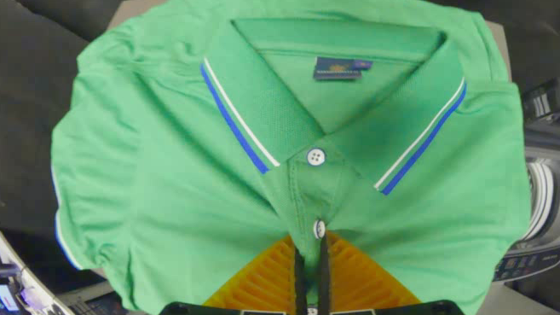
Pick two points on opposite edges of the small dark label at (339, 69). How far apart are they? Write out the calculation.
Actual span ≈ 2.9 cm
Edge pixels: (314, 68), (363, 71)
Apparent span = √((363 - 314)² + (71 - 68)²) = 49 px
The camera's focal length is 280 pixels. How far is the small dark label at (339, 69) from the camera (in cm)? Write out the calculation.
Distance = focal length × actual span / apparent span = 280 × 2.9 / 49 = 16.6 cm
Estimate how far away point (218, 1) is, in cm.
17.3
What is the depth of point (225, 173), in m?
0.151
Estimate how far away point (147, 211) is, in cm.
14.5
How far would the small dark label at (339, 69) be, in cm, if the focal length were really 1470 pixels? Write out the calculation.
Distance = focal length × actual span / apparent span = 1470 × 2.9 / 49 = 87.0 cm
